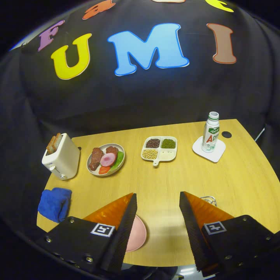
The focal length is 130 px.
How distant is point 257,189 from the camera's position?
27.6 cm

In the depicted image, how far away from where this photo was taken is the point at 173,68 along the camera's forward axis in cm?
50.3

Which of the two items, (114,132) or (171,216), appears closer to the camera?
(171,216)

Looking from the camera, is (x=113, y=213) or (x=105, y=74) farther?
(x=105, y=74)

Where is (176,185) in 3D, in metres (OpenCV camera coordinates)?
(0.124, 0.181, 0.404)

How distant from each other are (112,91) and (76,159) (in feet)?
1.410

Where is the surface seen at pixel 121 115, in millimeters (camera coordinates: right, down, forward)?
(-111, -161, 722)

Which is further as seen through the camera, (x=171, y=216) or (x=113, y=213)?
(x=171, y=216)

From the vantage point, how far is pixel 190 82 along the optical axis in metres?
0.541

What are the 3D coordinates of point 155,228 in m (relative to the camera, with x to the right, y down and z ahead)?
(0.035, 0.299, 0.291)

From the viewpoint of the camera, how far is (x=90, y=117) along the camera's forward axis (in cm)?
74.5

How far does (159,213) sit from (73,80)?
2.670ft

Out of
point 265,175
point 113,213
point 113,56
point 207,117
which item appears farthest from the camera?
point 207,117

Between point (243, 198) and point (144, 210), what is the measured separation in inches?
13.58

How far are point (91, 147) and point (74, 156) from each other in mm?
136

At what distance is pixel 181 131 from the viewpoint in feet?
2.134

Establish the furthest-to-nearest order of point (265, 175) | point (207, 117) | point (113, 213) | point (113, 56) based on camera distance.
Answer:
1. point (207, 117)
2. point (113, 56)
3. point (265, 175)
4. point (113, 213)

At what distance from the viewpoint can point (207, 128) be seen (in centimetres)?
42.5

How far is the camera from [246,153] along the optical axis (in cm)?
41.9

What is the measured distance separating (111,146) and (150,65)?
0.486 m

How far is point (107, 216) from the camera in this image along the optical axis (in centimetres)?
9.1

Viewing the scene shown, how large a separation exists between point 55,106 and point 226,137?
105.4cm

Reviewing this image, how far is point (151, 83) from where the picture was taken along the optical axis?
57.5cm
